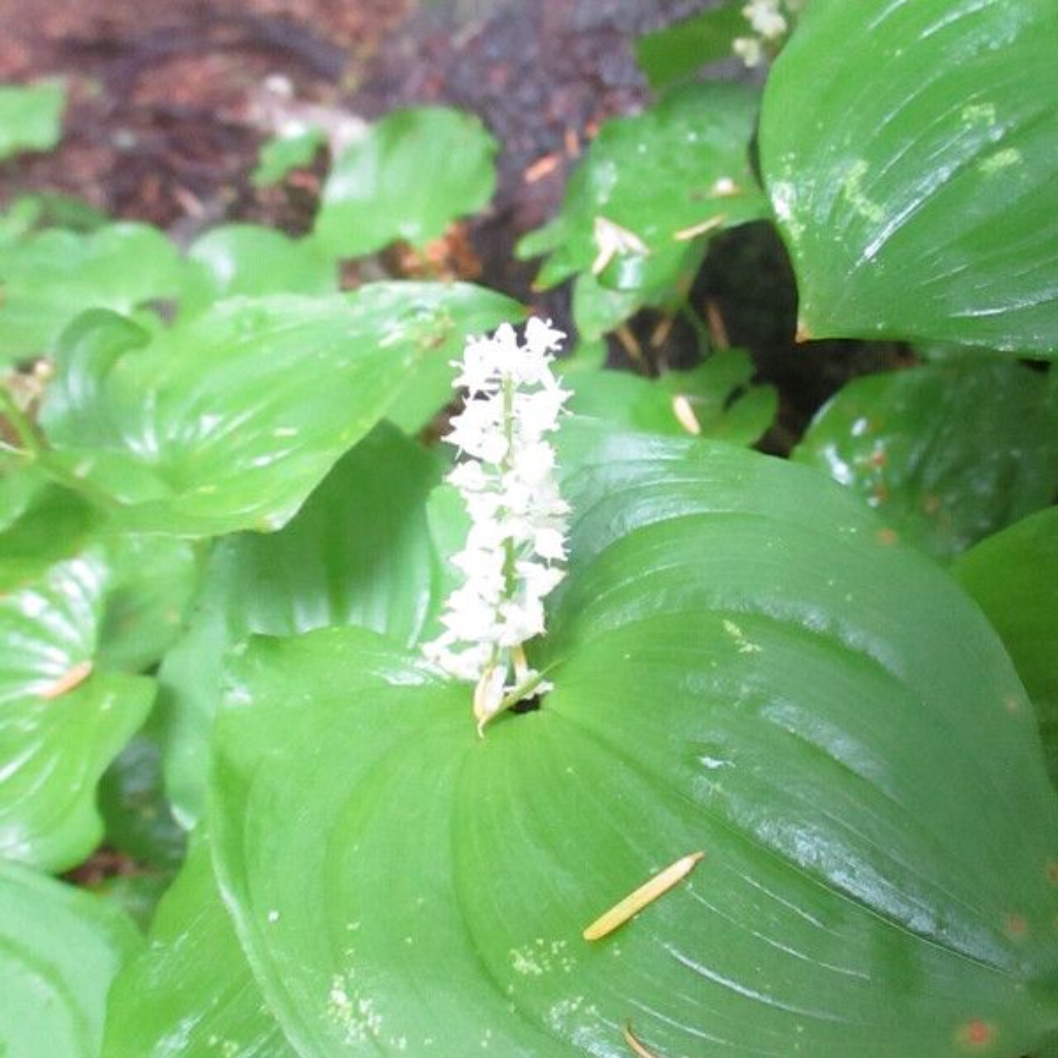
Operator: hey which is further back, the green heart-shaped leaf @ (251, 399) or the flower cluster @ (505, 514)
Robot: green heart-shaped leaf
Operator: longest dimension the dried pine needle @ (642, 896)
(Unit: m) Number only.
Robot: 0.013
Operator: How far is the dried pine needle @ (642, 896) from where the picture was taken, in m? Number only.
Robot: 0.155
